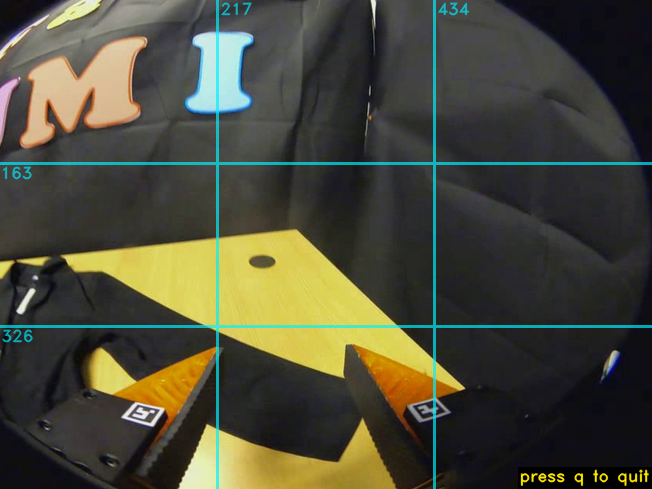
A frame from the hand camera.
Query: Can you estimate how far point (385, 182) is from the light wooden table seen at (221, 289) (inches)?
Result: about 26.4 in
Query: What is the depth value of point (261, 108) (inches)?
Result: about 22.6 in
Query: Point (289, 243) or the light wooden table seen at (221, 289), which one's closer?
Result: the light wooden table seen at (221, 289)
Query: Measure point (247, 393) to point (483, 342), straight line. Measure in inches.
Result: about 28.1 in
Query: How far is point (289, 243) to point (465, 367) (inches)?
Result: about 28.6 in
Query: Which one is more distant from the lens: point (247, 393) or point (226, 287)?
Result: point (226, 287)
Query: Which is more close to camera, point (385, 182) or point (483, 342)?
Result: point (483, 342)
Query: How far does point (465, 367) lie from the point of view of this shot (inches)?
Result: about 25.8 in
